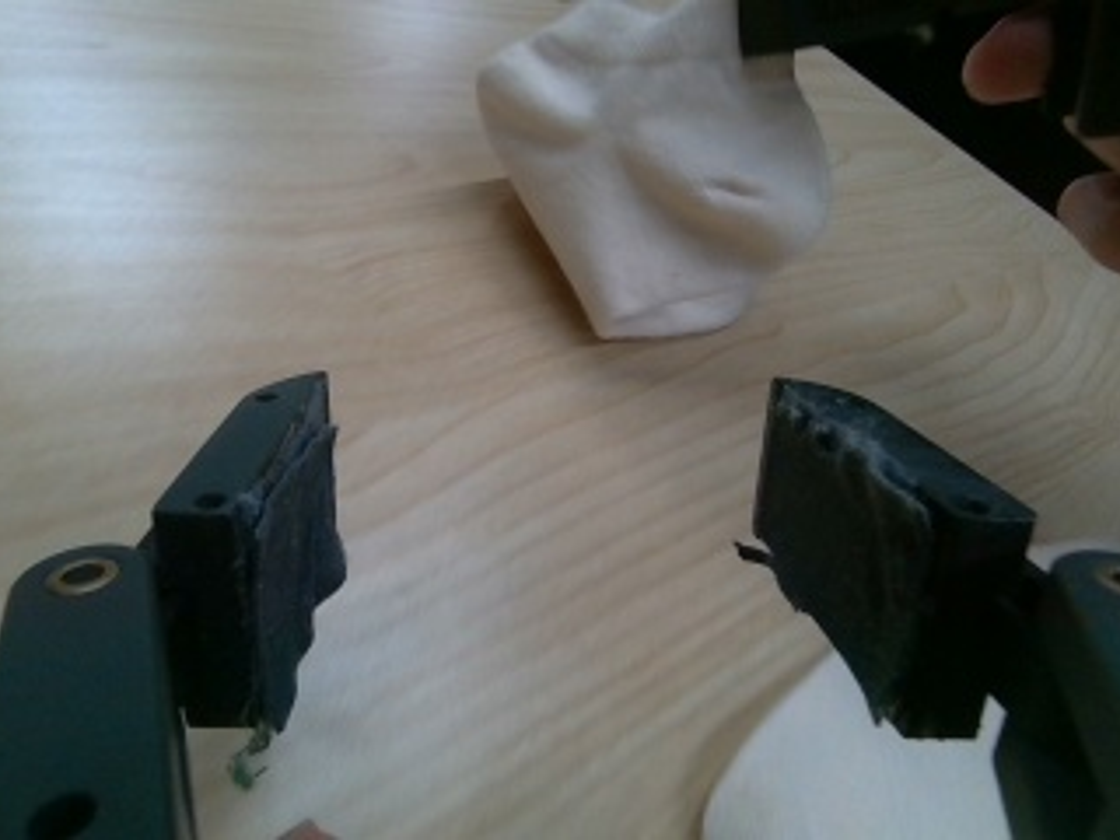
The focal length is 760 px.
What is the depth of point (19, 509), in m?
0.120
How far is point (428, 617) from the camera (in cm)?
13.3
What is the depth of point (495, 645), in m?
0.134
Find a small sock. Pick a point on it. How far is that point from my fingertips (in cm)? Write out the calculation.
Where the fingertips would meet: at (541, 463), depth ≈ 11.2 cm
Small sock: at (656, 138), depth ≈ 18.4 cm
Forward = object depth − fingertip depth = 18.4 − 11.2 = 7.2 cm
Right of the fingertips ≈ 3.5 cm
Down from the fingertips ≈ -7.5 cm
Total distance = √(forward² + right² + down²) = √(7.2² + 3.5² + (-7.5)²) = 11.0 cm
